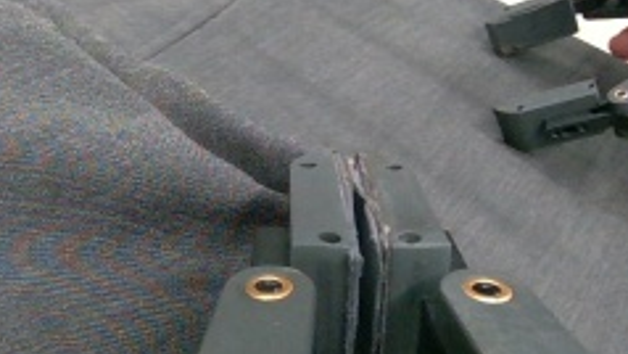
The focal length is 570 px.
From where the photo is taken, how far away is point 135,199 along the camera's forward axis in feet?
0.517

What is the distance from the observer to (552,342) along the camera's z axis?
0.064 metres

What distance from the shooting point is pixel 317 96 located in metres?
0.234

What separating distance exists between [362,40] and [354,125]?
0.053 meters

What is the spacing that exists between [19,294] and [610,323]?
0.191 metres

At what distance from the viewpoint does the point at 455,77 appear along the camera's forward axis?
0.874 feet

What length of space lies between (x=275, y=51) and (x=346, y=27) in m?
0.043

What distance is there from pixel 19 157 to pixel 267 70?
109mm

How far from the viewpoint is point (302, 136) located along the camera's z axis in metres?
0.219

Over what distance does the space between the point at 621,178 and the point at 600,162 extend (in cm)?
1.1

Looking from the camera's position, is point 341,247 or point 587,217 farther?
point 587,217

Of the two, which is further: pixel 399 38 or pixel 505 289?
pixel 399 38

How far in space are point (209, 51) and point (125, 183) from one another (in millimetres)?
90

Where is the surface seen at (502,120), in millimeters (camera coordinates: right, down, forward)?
(80, -24, 244)

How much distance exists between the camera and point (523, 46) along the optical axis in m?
0.284

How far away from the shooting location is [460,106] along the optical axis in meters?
0.256

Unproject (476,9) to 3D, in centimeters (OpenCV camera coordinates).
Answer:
(8.7, -9.0, 30.8)

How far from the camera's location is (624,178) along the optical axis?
253 millimetres

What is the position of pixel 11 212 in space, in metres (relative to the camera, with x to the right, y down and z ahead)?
(-0.079, 0.009, 0.147)

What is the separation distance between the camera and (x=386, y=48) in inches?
10.44

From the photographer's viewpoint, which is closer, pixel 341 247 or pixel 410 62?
pixel 341 247
